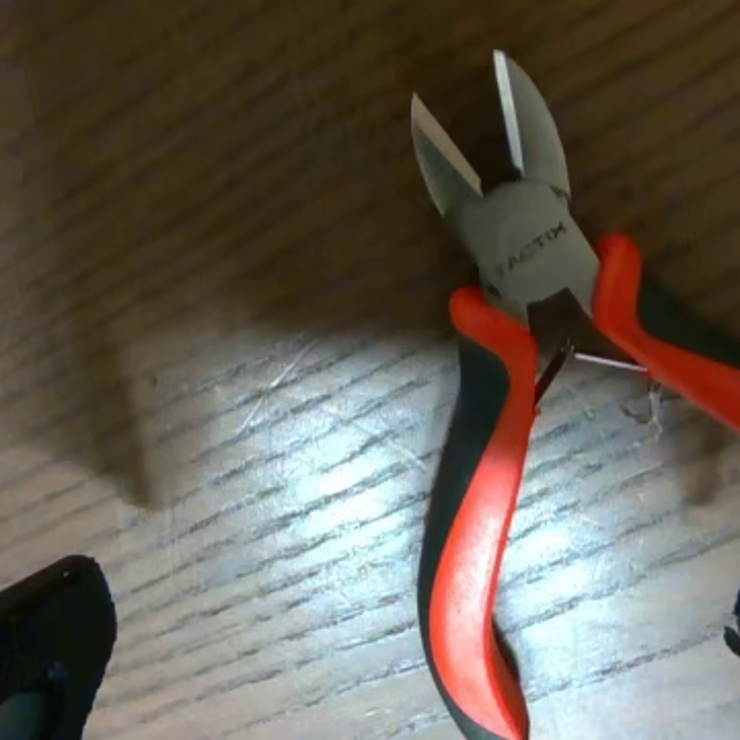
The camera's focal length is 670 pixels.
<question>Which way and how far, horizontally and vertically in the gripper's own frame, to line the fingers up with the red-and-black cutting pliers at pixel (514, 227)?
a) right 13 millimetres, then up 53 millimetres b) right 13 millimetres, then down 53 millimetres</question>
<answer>a) right 13 millimetres, then up 53 millimetres</answer>
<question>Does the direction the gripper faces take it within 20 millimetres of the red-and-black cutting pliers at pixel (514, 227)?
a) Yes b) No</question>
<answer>b) No</answer>
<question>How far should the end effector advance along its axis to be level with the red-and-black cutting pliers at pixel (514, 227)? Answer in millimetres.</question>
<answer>10 millimetres</answer>
